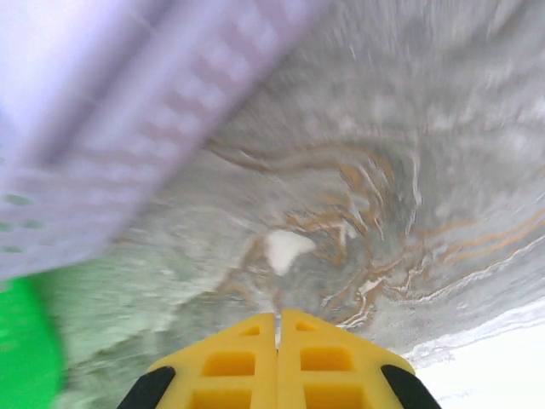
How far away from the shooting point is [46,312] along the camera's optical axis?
0.198 metres

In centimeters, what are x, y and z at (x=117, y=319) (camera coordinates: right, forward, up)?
(-8.5, 18.0, -6.2)

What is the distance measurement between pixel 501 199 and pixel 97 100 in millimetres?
130

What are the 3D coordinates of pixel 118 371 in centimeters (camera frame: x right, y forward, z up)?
(-8.5, 18.0, -9.1)

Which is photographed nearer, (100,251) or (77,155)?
(77,155)

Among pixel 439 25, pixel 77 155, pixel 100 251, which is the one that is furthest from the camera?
pixel 100 251

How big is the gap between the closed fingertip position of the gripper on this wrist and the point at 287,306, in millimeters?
51

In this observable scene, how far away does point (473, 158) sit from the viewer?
117 mm

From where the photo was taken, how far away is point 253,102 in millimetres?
148

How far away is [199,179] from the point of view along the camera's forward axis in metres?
0.159

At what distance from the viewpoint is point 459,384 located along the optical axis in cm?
11.9

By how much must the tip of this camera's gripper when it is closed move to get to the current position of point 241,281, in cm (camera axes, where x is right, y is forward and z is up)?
(-1.6, 5.8, 0.1)

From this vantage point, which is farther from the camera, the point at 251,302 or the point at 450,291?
the point at 251,302

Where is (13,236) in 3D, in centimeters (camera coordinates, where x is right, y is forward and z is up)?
(-8.8, 11.1, -1.1)

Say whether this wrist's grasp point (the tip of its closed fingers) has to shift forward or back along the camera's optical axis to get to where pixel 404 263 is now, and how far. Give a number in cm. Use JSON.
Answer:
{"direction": "forward", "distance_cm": 3.2}

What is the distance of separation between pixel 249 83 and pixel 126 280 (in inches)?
4.72

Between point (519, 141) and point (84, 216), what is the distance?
0.543 feet

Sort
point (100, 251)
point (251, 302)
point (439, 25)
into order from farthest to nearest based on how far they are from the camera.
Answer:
point (100, 251) > point (251, 302) > point (439, 25)

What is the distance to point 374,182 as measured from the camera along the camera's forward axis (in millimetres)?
129

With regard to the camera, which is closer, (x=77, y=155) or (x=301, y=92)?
(x=77, y=155)

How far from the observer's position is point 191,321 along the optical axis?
16.2 centimetres

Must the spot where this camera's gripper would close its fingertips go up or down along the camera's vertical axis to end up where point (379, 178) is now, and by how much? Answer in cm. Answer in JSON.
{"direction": "up", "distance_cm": 4.6}

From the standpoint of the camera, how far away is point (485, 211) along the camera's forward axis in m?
0.115

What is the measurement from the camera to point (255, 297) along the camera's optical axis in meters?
0.149

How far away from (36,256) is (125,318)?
6.1 centimetres
